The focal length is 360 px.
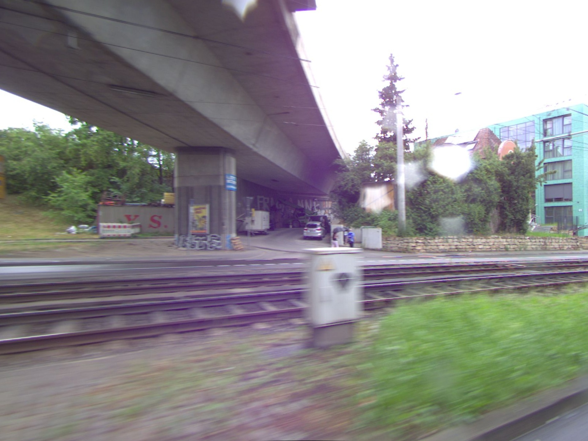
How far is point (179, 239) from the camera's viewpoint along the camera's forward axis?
24098 millimetres

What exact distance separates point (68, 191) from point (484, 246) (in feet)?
121

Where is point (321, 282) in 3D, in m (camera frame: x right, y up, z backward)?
(0.32, -0.69, -4.21)

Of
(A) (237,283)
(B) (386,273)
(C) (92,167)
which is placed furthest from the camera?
(C) (92,167)

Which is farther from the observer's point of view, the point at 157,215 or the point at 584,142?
the point at 584,142

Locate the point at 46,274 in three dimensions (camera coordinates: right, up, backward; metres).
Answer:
(-7.31, -1.54, -10.98)

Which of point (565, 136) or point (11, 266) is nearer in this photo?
point (11, 266)

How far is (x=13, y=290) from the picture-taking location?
27.0 feet

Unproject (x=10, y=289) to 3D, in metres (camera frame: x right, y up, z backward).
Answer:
(-6.35, -1.48, -8.35)

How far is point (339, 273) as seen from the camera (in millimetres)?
4321

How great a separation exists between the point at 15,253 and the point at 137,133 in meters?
8.60

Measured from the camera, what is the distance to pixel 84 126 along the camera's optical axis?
40141 mm

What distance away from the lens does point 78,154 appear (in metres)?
44.2

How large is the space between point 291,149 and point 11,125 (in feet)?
109

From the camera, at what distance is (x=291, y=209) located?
5619 cm

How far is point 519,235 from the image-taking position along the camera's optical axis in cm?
3258

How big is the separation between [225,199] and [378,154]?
19465mm

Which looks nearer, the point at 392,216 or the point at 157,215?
the point at 392,216

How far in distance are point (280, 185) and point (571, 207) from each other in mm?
38417

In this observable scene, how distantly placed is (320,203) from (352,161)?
2273 centimetres

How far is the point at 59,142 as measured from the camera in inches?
1726

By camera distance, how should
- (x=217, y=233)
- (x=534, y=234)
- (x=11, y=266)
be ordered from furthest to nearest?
(x=534, y=234), (x=217, y=233), (x=11, y=266)

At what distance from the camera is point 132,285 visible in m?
8.09
